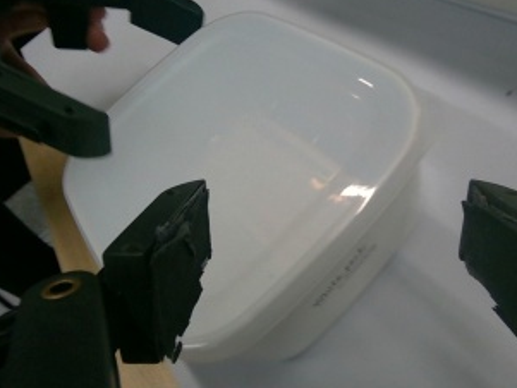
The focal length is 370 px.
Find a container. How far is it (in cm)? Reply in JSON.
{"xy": [267, 148], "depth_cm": 12.9}
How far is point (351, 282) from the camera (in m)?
0.16
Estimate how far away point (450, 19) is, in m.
0.21
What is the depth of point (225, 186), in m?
0.13
